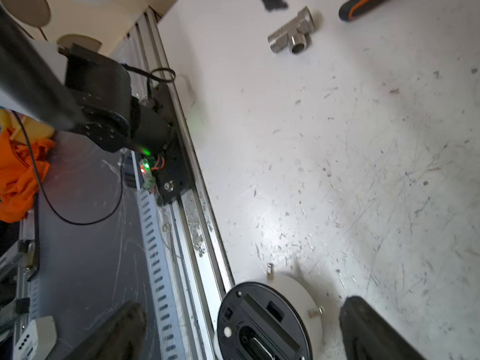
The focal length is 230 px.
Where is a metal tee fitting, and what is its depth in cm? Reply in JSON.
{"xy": [289, 36], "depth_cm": 26.9}
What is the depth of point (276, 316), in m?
0.18
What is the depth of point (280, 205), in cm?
24.8
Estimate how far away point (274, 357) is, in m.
0.17
